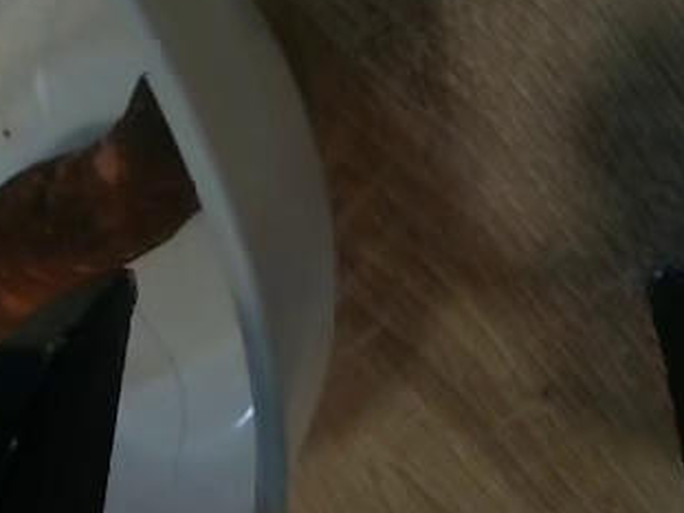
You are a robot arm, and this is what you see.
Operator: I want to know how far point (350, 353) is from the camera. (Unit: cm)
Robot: 15.0 cm
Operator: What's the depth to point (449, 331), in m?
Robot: 0.136 m
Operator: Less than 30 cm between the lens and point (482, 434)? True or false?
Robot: True
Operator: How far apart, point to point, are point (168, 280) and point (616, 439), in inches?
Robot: 3.2 in
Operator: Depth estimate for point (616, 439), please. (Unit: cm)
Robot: 12.6 cm
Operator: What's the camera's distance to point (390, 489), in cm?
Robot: 15.9 cm
